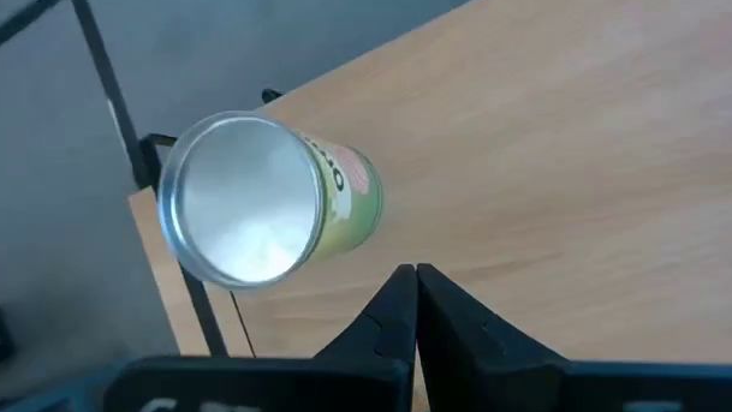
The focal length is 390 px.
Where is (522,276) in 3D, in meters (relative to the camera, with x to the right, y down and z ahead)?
(0.086, 0.039, 0.212)

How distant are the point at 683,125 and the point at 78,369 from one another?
2.08 m

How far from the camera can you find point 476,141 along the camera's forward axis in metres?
0.22

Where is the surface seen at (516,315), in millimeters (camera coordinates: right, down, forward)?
(84, 61, 213)

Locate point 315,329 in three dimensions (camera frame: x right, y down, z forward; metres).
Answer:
(-0.032, 0.079, 0.246)

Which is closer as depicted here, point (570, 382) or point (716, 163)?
point (570, 382)

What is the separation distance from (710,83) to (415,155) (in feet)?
0.49

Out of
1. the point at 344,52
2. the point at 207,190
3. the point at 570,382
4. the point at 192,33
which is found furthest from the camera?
the point at 192,33

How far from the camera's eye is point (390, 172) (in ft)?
0.76

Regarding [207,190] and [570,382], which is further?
[207,190]

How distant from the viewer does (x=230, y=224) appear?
15.0cm

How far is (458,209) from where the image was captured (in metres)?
0.22

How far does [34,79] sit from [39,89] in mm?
52

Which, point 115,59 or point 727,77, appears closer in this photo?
point 727,77

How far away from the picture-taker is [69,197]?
5.295 ft

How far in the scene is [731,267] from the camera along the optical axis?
184 millimetres

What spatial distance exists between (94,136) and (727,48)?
6.178 ft

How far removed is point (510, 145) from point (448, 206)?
47 millimetres

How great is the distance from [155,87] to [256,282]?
1.62 meters

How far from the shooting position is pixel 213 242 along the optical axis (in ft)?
0.50

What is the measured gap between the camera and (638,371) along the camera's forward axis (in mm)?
34

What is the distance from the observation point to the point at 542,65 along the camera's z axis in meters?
0.21

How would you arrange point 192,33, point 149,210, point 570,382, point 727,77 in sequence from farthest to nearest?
point 192,33 > point 149,210 > point 727,77 > point 570,382
